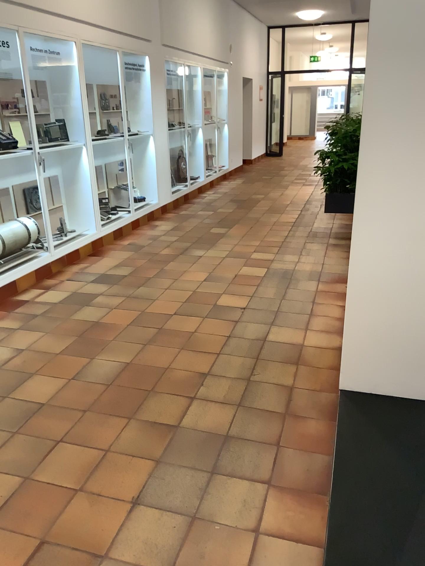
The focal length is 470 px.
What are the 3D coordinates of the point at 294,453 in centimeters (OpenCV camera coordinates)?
(37, 79, 211)

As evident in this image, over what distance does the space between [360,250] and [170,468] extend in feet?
4.41

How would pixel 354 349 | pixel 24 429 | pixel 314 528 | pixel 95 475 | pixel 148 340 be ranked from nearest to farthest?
pixel 314 528
pixel 95 475
pixel 24 429
pixel 354 349
pixel 148 340

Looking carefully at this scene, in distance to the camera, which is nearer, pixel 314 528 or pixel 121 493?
pixel 314 528

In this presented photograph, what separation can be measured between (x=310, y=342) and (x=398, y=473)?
1180 millimetres

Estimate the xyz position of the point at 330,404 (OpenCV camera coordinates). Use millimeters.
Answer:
(617, 668, 2457)

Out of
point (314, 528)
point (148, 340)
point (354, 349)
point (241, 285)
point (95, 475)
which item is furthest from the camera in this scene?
point (241, 285)

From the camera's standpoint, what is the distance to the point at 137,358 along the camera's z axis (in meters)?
2.92

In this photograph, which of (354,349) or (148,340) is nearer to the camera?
(354,349)

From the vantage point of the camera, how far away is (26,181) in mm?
4551

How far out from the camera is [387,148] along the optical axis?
2119mm

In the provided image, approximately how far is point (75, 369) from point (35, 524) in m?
1.12

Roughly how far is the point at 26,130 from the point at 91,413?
301 cm

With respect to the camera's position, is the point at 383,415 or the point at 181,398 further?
the point at 181,398

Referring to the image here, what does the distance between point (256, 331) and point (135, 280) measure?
1444mm

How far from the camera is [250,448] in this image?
2.15m

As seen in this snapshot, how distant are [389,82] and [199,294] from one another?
2.28 m

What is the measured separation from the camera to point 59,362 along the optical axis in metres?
2.90

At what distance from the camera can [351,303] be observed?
2406 millimetres

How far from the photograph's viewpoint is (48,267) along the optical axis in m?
4.52

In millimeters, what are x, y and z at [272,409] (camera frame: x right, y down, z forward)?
(312, 681, 2422)

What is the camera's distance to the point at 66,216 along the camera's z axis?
4.99 meters

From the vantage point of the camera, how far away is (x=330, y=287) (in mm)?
3963
